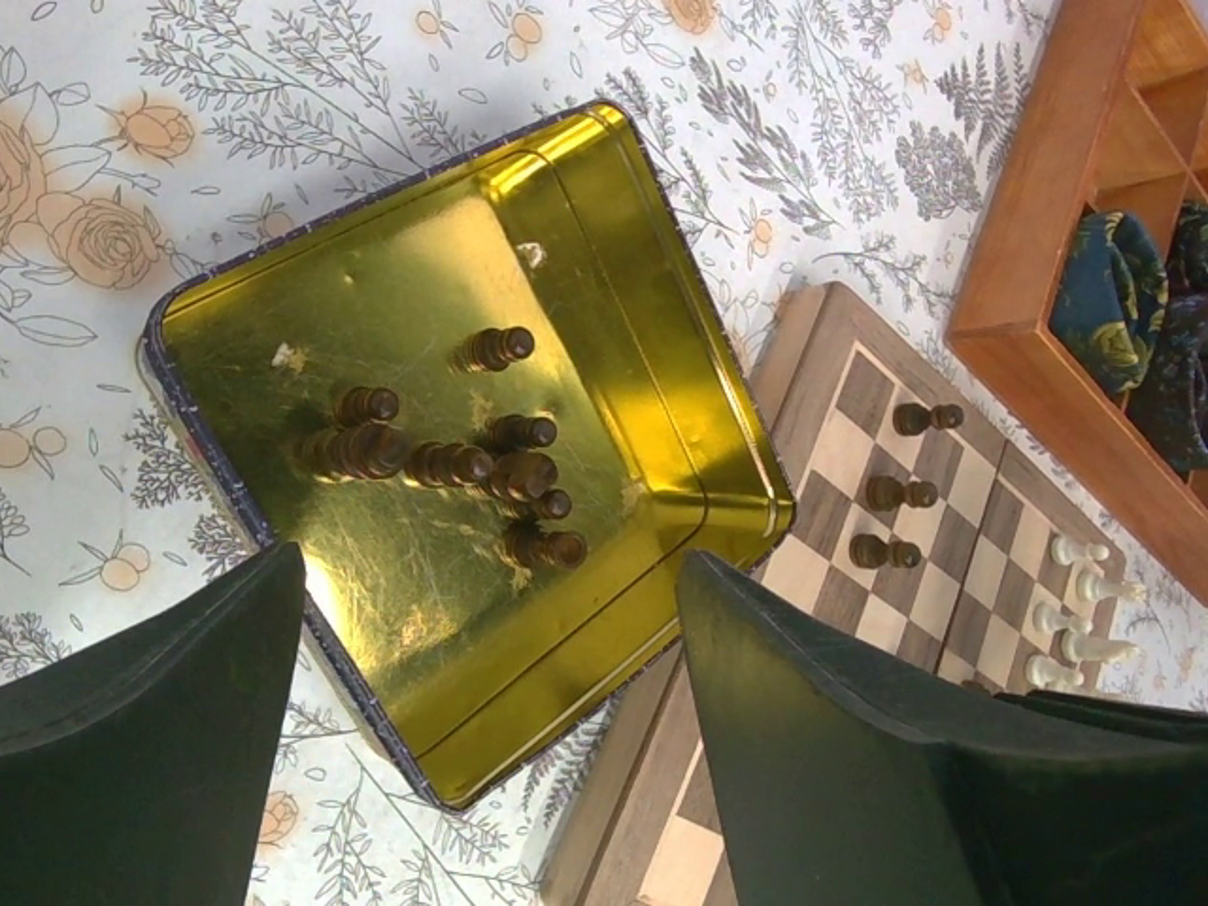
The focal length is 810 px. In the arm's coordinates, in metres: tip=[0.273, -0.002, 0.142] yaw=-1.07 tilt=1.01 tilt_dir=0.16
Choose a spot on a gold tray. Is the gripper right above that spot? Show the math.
Gold tray: pixel (482, 650)
Where the gripper would land: (306, 537)
Offset right in the image ≈ 0.063 m
Offset up in the image ≈ -0.040 m
Image right, in the arm's axes = (cos(yaw), sin(yaw)) = (cos(-1.07), sin(-1.07)) = (0.480, -0.877)
Image up, in the arm's axes = (-sin(yaw), cos(yaw)) = (0.877, 0.480)
Move = offset right × image right + offset up × image up = 0.063 × (0.480, -0.877) + (-0.040) × (0.877, 0.480) = (-0.005, -0.074) m
Goal = tip + move = (0.273, -0.002) + (-0.005, -0.074) = (0.268, -0.076) m
Distance to move = √((-0.005)² + (-0.074)²) = 0.074 m
Lined up (within 0.02 m)? 0.074 ≥ 0.02, so no
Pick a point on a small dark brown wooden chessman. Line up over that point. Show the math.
Small dark brown wooden chessman: pixel (916, 419)
Where the gripper would land: (306, 537)
Offset right in the image ≈ 0.267 m
Offset up in the image ≈ 0.051 m
Image right, in the arm's axes = (cos(yaw), sin(yaw)) = (cos(-1.07), sin(-1.07)) = (0.480, -0.877)
Image up, in the arm's axes = (-sin(yaw), cos(yaw)) = (0.877, 0.480)
Move = offset right × image right + offset up × image up = 0.267 × (0.480, -0.877) + 0.051 × (0.877, 0.480) = (0.173, -0.210) m
Goal = tip + move = (0.273, -0.002) + (0.173, -0.210) = (0.446, -0.212) m
Distance to move = √(0.173² + (-0.210)²) = 0.272 m
Already lined up (within 0.02 m)? 0.272 ≥ 0.02, so no
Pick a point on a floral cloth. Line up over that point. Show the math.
Floral cloth: pixel (1110, 301)
Where the gripper would land: (306, 537)
Offset right in the image ≈ 0.363 m
Offset up in the image ≈ 0.110 m
Image right, in the arm's axes = (cos(yaw), sin(yaw)) = (cos(-1.07), sin(-1.07)) = (0.480, -0.877)
Image up, in the arm's axes = (-sin(yaw), cos(yaw)) = (0.877, 0.480)
Move = offset right × image right + offset up × image up = 0.363 × (0.480, -0.877) + 0.110 × (0.877, 0.480) = (0.271, -0.266) m
Goal = tip + move = (0.273, -0.002) + (0.271, -0.266) = (0.544, -0.268) m
Distance to move = √(0.271² + (-0.266)²) = 0.380 m
Already lined up (within 0.02 m)? 0.380 ≥ 0.02, so no
